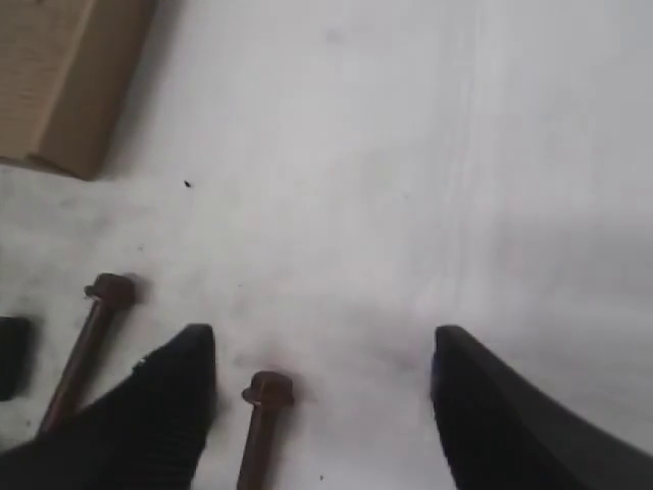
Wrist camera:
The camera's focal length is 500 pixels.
Need depth of the point at (x=44, y=230) from the camera. Report lengths in cm. Just the number.
=> 23.8
What's the distance to the point at (x=302, y=249) from the camera position? Report lengths in cm. Just the number.
=> 21.4
So how far away from us is the point at (x=27, y=169) in this picture? Report lengths in cm. Just the number.
=> 24.8
